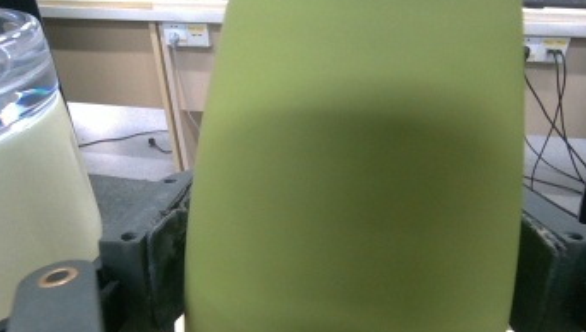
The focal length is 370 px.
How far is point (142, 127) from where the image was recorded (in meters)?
2.132

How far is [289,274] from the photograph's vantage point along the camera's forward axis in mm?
60

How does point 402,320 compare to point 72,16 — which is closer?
point 402,320

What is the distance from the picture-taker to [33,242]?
0.281 ft

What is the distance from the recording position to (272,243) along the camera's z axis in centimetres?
6.0

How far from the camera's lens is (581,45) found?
1152 millimetres

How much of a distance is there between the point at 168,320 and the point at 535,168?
167.3 cm

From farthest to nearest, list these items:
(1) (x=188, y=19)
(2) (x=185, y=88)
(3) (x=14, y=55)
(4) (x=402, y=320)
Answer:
(2) (x=185, y=88) > (1) (x=188, y=19) > (3) (x=14, y=55) > (4) (x=402, y=320)

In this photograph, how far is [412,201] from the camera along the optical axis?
2.22 inches

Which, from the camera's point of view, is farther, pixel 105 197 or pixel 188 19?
pixel 105 197

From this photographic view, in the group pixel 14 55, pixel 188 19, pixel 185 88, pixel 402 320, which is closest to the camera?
pixel 402 320

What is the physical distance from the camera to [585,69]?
1.186m

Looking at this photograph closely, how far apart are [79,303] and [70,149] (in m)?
0.056

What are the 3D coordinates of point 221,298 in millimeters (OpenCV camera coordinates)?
(-13, 23, 65)

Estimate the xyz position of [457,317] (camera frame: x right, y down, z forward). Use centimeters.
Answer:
(2.7, 2.5, 6.0)

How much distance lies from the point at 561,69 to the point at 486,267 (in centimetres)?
145.1

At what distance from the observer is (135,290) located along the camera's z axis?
70 millimetres

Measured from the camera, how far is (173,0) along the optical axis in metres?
1.354

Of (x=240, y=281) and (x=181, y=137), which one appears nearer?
(x=240, y=281)

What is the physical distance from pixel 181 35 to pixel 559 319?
4.710ft

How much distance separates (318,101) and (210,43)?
1.395 meters

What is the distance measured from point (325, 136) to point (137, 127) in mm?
2270

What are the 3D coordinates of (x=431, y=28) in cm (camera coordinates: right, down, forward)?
(2.1, -2.1, 5.5)
